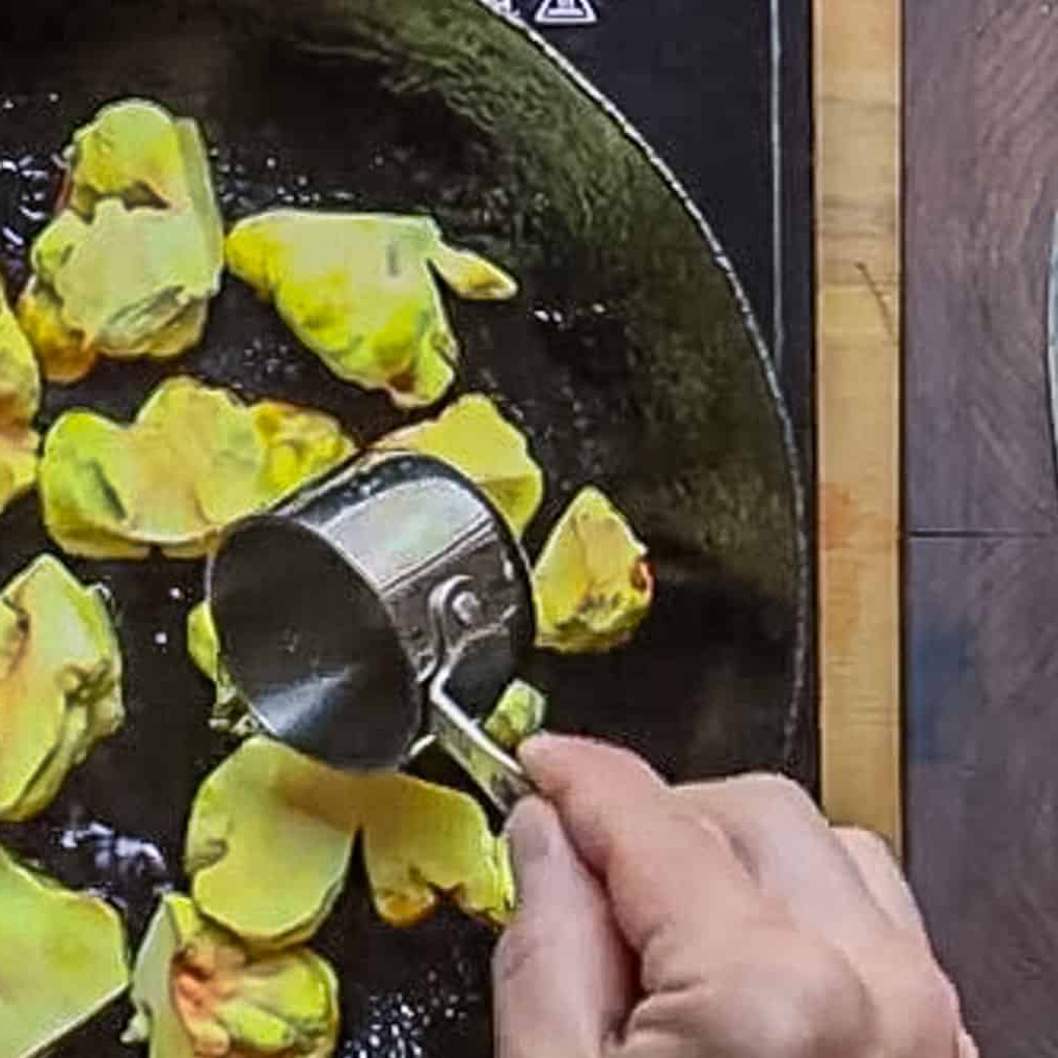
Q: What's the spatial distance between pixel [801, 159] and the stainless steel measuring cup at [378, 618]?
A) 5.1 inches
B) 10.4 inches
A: A)
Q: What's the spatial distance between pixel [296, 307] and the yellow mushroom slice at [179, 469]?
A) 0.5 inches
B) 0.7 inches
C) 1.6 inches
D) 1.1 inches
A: C)
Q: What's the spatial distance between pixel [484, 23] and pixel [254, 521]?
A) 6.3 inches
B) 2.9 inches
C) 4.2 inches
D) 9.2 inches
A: C)
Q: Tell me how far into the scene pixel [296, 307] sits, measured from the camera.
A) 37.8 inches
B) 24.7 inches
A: A)
